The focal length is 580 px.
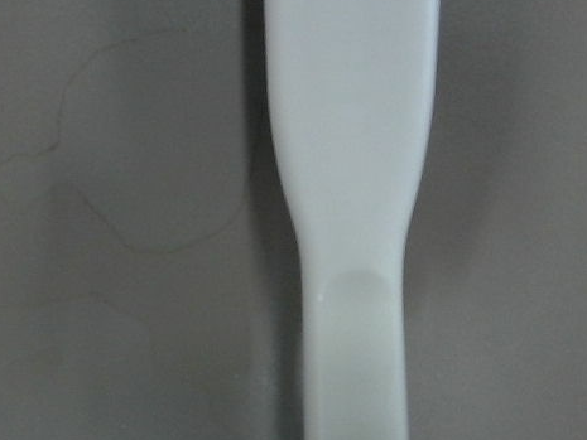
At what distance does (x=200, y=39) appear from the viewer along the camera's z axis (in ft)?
0.580

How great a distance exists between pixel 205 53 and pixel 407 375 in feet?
0.418

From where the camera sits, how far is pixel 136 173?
184 millimetres

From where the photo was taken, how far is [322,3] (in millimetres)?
135

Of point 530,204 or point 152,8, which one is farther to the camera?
point 530,204

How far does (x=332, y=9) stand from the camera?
0.443 feet

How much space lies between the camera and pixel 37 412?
0.651ft

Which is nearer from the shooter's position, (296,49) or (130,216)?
(296,49)

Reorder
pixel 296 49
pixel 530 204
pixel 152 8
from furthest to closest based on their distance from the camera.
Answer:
pixel 530 204
pixel 152 8
pixel 296 49

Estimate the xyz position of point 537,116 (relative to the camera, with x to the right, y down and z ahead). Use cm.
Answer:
(7.9, -3.4, 18.9)

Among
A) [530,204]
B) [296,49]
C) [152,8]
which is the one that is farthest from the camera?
[530,204]

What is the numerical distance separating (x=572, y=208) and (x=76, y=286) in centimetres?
16.6

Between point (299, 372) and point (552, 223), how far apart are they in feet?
0.326

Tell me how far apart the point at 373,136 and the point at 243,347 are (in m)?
0.093

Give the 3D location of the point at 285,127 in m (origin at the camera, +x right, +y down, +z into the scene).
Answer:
(-0.002, -0.022, 0.141)

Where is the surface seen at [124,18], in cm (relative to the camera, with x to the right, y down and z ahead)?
(-5.1, -6.1, 17.4)

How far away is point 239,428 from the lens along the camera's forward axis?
20.5 cm

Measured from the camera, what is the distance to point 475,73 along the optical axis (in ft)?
0.606

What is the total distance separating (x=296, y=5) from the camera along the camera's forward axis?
134mm

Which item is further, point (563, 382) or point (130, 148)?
point (563, 382)

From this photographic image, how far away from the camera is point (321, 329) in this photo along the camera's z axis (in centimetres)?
15.0

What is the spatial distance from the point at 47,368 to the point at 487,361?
151mm

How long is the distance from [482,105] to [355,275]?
79mm
